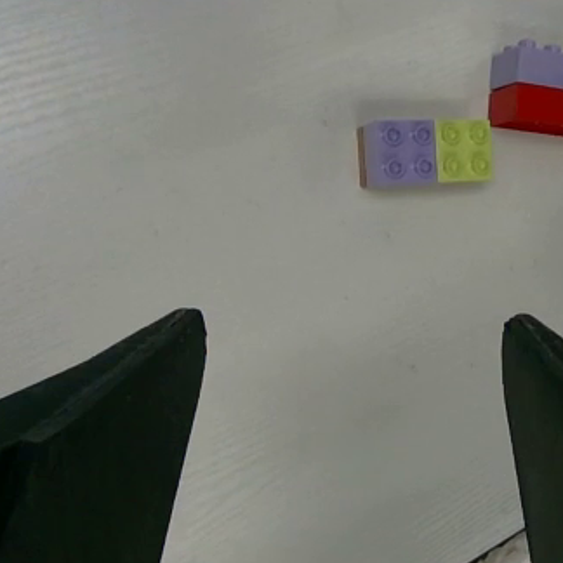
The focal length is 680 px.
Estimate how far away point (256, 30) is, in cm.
33.8
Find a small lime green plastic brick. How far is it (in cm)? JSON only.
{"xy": [463, 141], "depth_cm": 34.6}
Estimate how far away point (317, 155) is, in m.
0.35
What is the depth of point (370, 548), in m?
0.37
